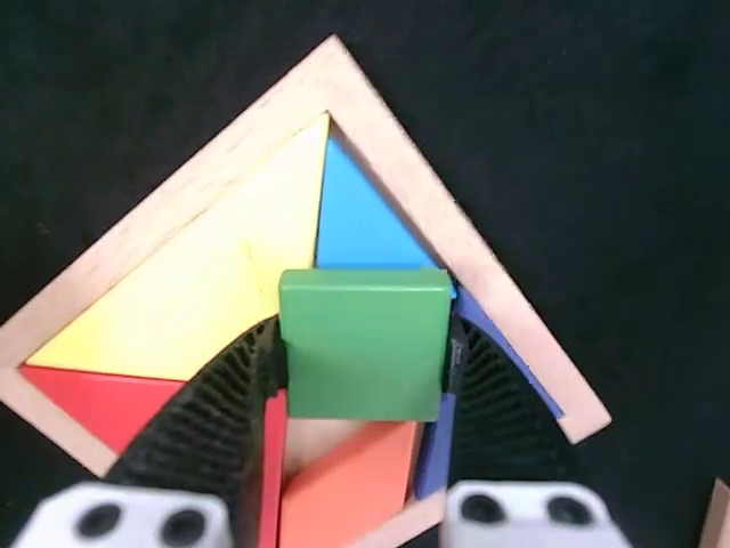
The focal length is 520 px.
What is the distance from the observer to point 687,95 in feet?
0.415

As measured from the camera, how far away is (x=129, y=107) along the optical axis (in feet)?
0.390

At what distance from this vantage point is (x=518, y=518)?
0.074m

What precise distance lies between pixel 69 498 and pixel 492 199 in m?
0.108

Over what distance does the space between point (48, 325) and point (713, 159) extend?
0.582 feet

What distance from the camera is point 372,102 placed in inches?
4.77

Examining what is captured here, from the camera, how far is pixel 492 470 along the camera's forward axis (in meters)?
0.083

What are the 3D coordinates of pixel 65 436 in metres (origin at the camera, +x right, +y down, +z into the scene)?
(-0.084, 0.049, 0.148)

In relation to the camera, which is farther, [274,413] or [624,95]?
[274,413]

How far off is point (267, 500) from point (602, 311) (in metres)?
0.114

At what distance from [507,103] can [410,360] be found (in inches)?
2.61

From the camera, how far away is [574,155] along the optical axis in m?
0.130

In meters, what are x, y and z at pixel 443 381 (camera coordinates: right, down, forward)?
(0.021, 0.029, 0.129)

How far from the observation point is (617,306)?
0.480 feet

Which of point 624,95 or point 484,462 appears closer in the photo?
point 484,462

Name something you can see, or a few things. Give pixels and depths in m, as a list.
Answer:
- green square [363,325]: 0.124 m
- blue triangle [358,230]: 0.133 m

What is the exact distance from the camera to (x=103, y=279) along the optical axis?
0.132 meters

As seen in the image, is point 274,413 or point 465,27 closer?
point 465,27
